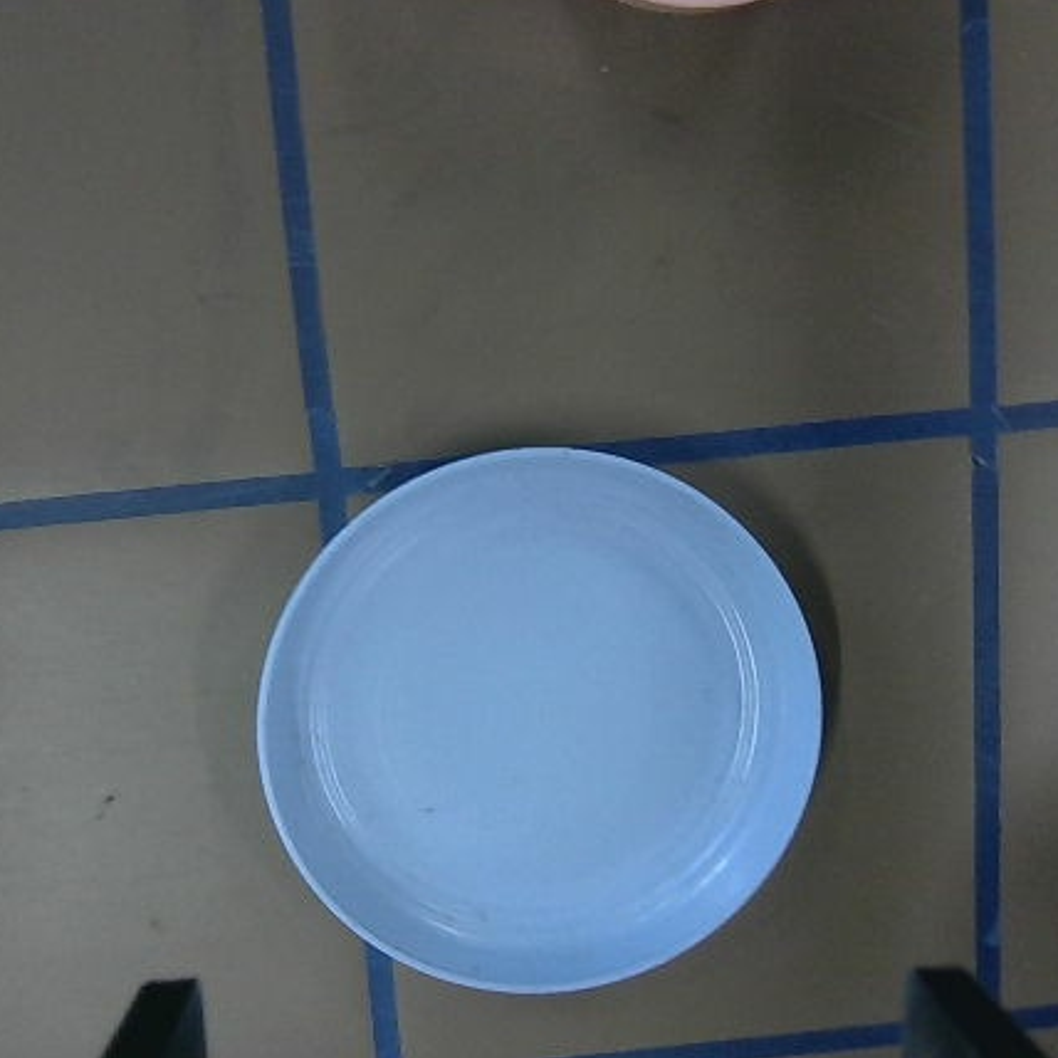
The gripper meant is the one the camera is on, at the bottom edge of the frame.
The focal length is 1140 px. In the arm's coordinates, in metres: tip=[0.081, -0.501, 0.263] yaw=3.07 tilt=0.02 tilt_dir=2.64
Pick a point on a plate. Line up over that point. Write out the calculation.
Plate: at (542, 678)
Going straight down, the gripper lands at: (484, 670)
Error right in the picture ~ 0.021 m
Error up in the picture ~ -0.003 m
Picture right, in the arm's axes = (cos(yaw), sin(yaw)) = (cos(3.07), sin(3.07)) = (-0.997, 0.072)
Picture up, in the arm's axes = (-sin(yaw), cos(yaw)) = (-0.072, -0.997)
Move = error right * picture right + error up * picture up = 0.021 * (-0.997, 0.072) + (-0.003) * (-0.072, -0.997) = (-0.021, 0.005) m
Target = tip + move = (0.081, -0.501) + (-0.021, 0.005) = (0.060, -0.496) m
Distance to move = sqrt((-0.021)**2 + 0.005**2) = 0.022 m
Already lined up (within 0.02 m)? 0.022 >= 0.02, so no
